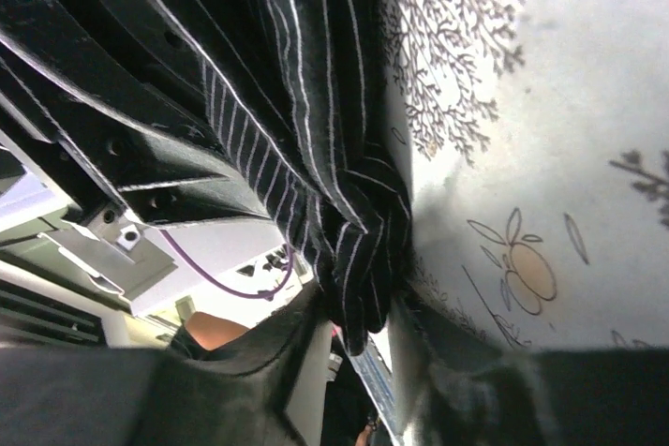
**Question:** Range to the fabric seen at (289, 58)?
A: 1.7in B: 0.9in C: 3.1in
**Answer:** C

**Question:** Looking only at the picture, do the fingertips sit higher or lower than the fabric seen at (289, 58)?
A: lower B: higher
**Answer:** A

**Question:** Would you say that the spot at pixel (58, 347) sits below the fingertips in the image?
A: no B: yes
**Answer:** B

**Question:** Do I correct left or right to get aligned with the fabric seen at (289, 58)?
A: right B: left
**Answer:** B

